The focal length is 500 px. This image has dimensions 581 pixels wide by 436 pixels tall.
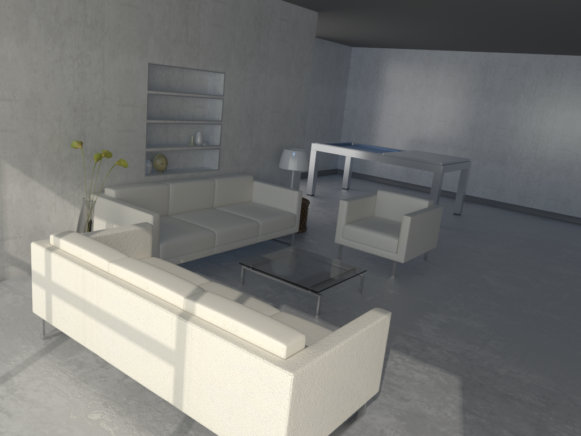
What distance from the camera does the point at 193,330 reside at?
2.09 meters

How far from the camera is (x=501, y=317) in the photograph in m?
3.99

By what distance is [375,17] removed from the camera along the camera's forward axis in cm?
597

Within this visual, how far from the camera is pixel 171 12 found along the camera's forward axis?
4369 millimetres

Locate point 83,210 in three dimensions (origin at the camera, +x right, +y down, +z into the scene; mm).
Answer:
(-1497, -55, 3642)

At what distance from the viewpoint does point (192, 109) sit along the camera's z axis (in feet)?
16.7

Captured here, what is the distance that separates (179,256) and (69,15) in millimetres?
1954

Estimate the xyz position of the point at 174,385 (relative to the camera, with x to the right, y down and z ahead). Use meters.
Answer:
(-0.51, 0.74, 2.22)

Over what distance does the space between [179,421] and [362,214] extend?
3.20 m

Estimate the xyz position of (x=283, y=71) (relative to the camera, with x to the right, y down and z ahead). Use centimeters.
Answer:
(-7, -167, 575)

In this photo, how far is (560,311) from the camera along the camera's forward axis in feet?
13.9

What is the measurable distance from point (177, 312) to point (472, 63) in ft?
25.6

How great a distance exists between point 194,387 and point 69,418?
26.7 inches

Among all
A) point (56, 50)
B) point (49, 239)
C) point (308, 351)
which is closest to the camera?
point (308, 351)

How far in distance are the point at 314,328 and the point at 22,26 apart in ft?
9.33

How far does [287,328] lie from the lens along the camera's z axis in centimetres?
200

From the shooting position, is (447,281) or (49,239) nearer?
(49,239)

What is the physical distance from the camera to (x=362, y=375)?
2304 mm

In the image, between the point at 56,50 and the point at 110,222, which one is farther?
the point at 110,222

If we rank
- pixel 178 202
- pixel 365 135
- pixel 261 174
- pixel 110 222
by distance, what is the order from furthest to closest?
pixel 365 135, pixel 261 174, pixel 178 202, pixel 110 222

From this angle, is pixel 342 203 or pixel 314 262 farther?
pixel 342 203

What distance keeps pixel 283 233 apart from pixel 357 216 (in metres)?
0.77

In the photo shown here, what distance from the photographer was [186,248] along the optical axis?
398 cm
